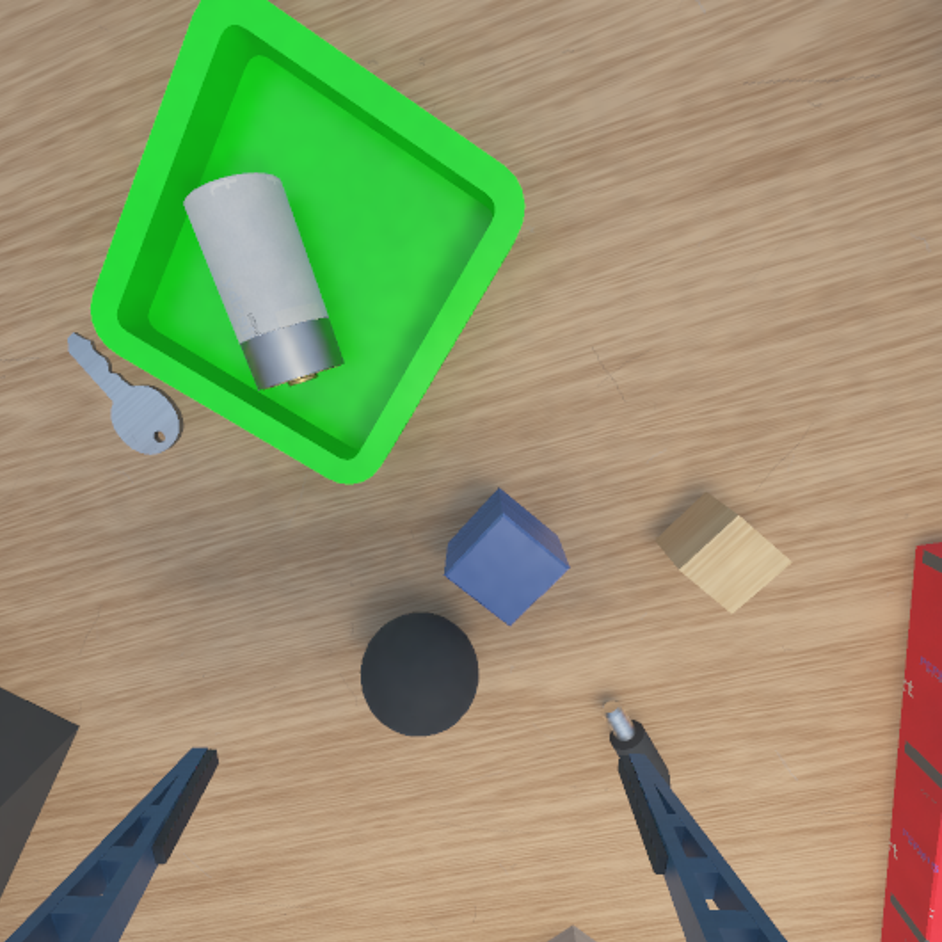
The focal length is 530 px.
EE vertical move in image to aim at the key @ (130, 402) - Up
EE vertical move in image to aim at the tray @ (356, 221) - Up
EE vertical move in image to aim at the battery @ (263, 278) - Up
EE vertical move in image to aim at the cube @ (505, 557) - Up
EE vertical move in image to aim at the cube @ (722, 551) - Up
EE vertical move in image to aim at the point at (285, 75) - Up
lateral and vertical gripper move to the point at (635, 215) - Right by 0.06 m and up by 0.14 m
